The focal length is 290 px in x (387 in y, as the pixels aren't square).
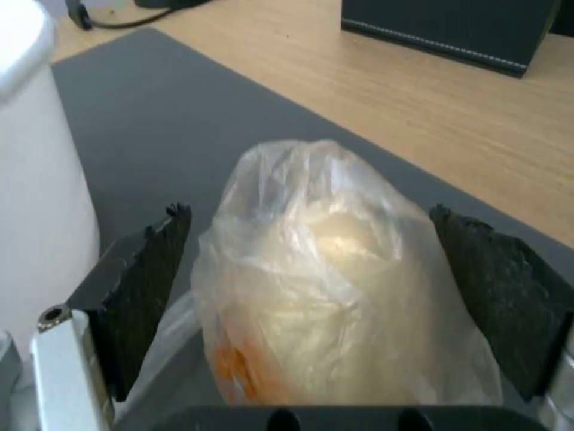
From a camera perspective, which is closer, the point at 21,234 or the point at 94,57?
the point at 21,234

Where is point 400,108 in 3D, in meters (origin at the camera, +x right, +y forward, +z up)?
(0.096, 0.250, 0.069)

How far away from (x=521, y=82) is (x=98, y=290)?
33.4 cm

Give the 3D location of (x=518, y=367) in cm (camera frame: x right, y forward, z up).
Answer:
(6.4, 8.1, -3.2)

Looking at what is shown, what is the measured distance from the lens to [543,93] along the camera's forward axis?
24.9cm

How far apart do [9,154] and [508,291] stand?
17.7 centimetres

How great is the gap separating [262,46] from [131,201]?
0.703ft

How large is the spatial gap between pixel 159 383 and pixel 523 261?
5.90 inches

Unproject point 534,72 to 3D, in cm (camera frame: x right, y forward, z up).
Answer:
(22.8, 26.7, 9.9)

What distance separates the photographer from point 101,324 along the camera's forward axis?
0.074m

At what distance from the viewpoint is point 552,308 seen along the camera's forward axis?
73 mm

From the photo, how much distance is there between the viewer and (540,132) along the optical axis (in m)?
0.220

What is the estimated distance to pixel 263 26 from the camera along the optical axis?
0.382 metres

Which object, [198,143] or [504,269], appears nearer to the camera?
[504,269]

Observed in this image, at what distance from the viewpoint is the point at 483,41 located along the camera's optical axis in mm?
274

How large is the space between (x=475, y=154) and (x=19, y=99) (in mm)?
261

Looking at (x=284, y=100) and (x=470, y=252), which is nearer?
(x=470, y=252)

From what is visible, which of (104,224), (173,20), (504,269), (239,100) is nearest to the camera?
(504,269)

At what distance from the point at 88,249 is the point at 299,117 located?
0.168 m

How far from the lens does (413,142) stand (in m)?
0.225

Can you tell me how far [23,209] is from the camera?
0.392 ft

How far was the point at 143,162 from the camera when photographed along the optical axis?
232 mm

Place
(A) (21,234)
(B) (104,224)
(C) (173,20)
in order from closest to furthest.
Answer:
(A) (21,234), (B) (104,224), (C) (173,20)
